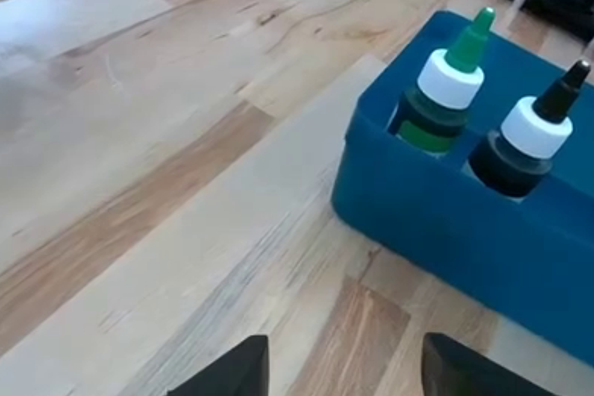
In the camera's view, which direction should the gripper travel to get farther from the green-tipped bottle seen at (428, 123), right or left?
left
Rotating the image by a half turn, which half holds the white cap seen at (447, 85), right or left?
left
